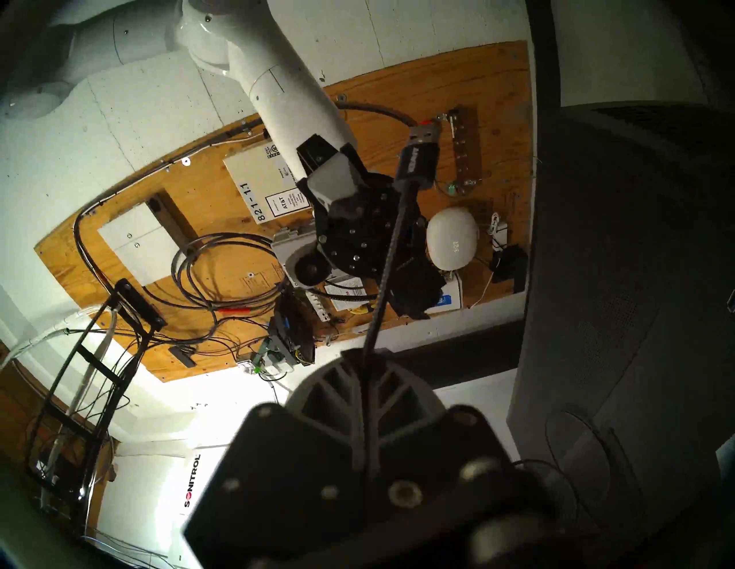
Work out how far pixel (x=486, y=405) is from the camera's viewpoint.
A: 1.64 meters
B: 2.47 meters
A
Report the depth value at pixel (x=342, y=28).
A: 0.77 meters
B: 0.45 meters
A
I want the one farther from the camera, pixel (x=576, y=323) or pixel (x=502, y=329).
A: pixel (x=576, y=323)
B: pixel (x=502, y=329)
B
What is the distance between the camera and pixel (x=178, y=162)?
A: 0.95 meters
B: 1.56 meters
A
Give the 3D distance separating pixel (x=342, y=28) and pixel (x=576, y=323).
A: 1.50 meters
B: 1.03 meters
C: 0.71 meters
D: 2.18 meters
B
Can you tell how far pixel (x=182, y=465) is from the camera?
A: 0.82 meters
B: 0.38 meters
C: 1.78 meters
C
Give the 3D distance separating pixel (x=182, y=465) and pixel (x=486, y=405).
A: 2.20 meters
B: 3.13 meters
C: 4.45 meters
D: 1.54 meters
A
